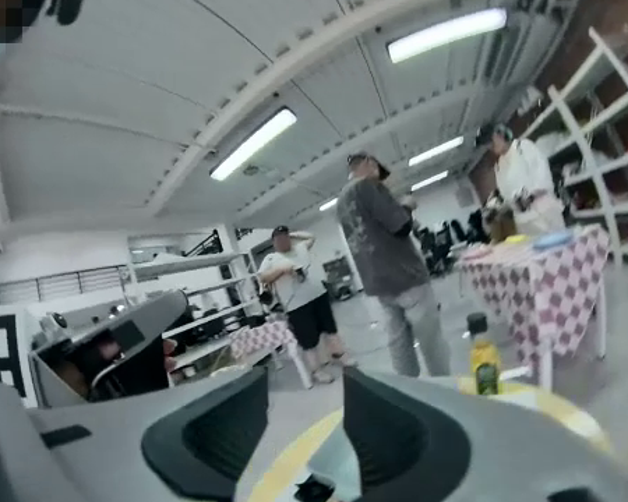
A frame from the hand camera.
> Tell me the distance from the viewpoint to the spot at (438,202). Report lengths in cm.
550.5 centimetres or so.
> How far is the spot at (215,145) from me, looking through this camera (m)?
Roughly 2.202 metres.
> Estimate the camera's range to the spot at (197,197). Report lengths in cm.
I'd estimate 308.5 centimetres.
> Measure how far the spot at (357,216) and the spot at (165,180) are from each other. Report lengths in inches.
Estimated: 101.5 inches.
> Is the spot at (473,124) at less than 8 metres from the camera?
Yes
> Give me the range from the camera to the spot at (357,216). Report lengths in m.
The camera is 1.083 metres from the spot at (357,216).
